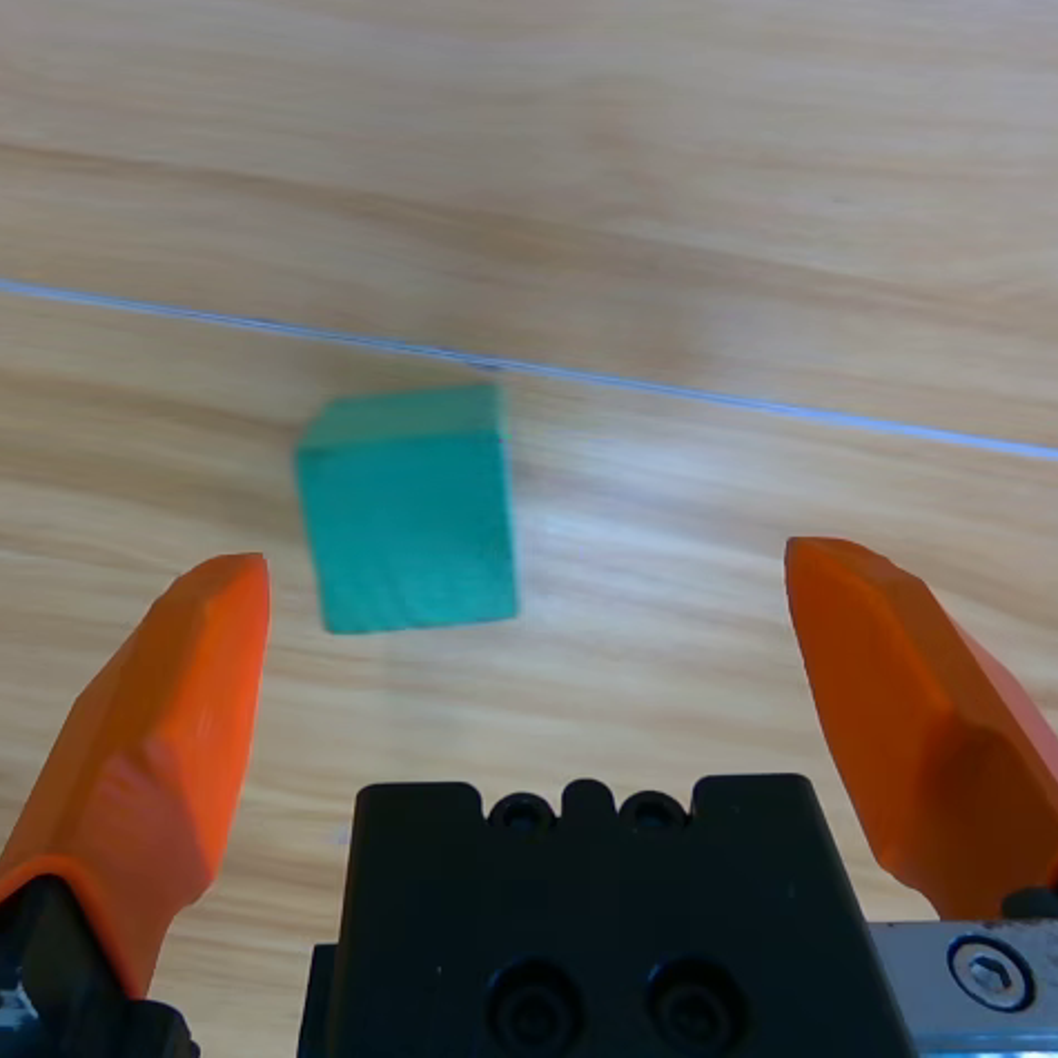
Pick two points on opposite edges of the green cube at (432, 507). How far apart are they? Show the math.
True size ≈ 4.0 cm
Endpoints: (304, 521), (510, 500)
Size in pixels = √((510 - 304)² + (521 - 500)²) = 207 px
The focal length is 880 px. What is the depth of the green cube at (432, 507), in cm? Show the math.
Depth = focal length · true size / size in pixels = 880 · 4.0 / 207 = 17.0 cm
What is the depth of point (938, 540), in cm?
21.2
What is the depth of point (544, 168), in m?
0.18
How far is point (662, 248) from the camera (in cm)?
18.9
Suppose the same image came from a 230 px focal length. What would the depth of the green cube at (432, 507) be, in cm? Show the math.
Depth = focal length · true size / size in pixels = 230 · 4.0 / 207 = 4.4 cm
